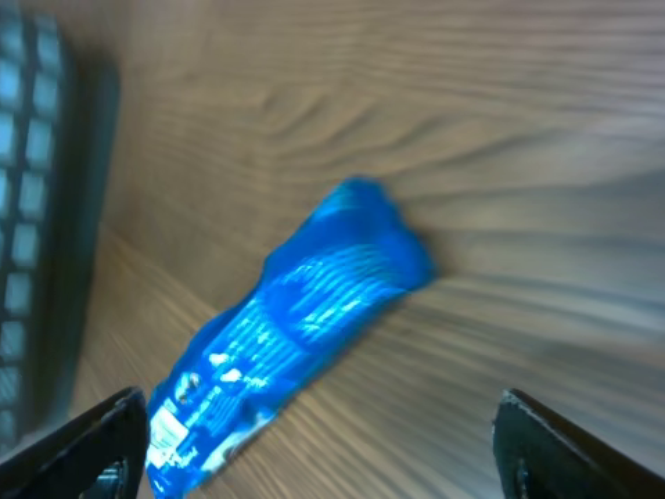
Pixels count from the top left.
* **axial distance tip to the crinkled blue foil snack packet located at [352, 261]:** 0.058 m
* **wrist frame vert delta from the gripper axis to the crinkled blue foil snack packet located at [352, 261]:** up: 0.007 m
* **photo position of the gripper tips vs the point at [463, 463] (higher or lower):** higher
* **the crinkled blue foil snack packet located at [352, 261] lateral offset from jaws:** right: 0.011 m
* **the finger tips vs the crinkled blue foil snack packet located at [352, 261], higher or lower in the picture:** lower
